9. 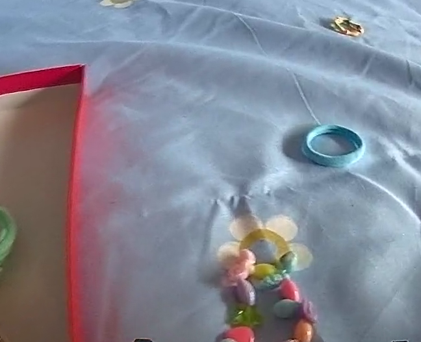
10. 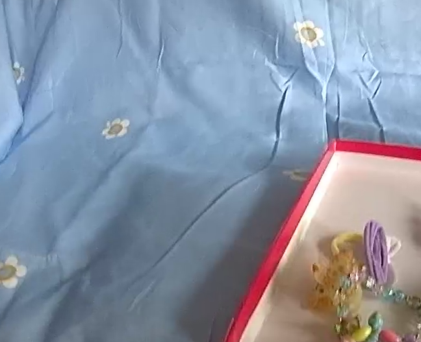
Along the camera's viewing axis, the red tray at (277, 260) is 10.4 in out.
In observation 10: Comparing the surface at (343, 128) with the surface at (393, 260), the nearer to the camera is the surface at (393, 260).
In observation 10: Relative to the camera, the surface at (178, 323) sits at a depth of 9.6 in.
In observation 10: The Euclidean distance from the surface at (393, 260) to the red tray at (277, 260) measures 3.5 in.
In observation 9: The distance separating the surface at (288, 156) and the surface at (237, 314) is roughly 4.3 in.
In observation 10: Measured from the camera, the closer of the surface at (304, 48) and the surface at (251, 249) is the surface at (251, 249).
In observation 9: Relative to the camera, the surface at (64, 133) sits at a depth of 9.7 in.
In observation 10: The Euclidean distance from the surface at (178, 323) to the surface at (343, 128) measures 14.0 in.
